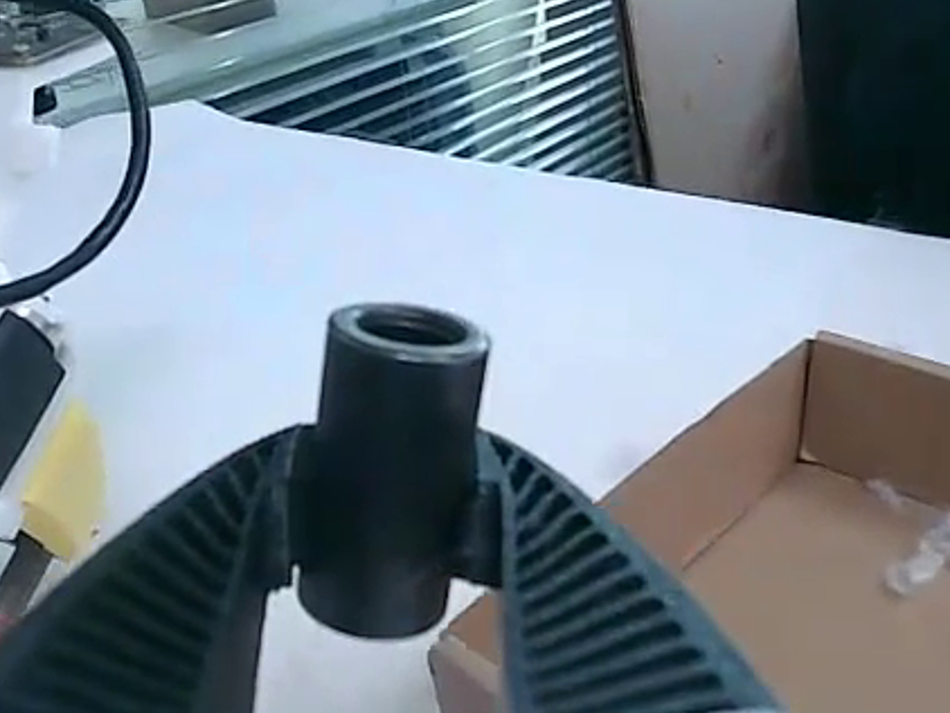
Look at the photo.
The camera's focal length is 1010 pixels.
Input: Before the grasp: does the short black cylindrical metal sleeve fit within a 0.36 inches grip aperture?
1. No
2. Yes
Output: 1
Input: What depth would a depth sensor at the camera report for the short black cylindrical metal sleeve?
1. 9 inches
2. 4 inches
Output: 2
